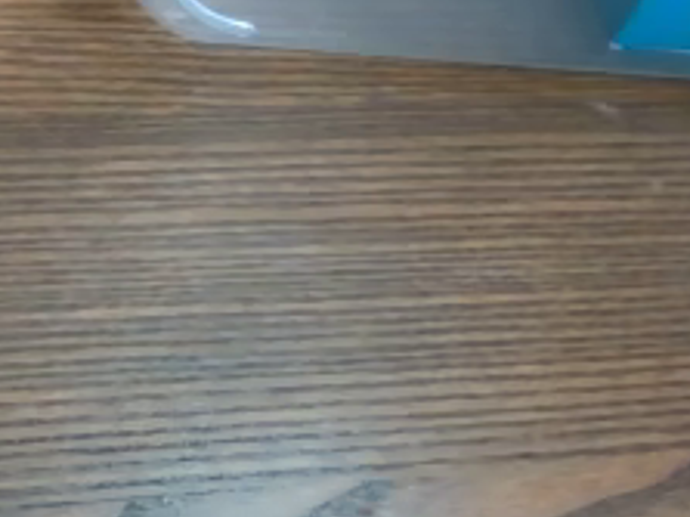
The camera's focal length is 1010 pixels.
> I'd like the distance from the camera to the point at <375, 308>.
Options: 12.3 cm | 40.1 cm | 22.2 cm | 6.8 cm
22.2 cm
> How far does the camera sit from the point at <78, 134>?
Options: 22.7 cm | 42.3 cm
22.7 cm
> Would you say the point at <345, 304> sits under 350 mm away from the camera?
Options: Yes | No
Yes
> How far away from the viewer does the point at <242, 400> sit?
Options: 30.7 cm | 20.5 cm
20.5 cm
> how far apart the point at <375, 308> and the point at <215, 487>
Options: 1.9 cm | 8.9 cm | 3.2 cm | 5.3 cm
5.3 cm
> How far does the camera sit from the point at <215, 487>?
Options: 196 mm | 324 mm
196 mm
